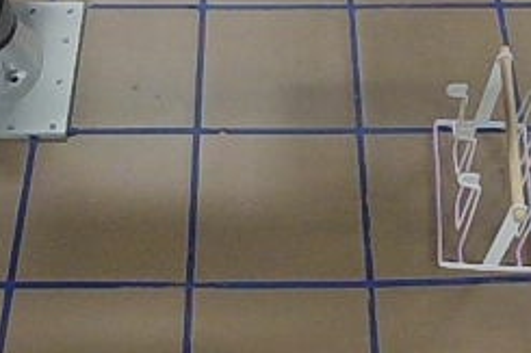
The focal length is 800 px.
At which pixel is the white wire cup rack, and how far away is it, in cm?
(488, 200), 111.8 cm
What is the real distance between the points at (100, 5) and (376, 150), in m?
0.512
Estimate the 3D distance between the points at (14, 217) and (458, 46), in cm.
71.5
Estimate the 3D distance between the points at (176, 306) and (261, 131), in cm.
29.2
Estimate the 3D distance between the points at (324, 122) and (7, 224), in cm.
47.4
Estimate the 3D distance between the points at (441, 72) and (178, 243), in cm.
48.1
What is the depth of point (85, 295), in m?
1.055
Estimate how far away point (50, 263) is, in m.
1.078
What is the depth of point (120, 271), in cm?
107.0
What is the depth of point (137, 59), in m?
1.250
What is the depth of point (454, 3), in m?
1.298
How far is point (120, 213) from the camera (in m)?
1.116
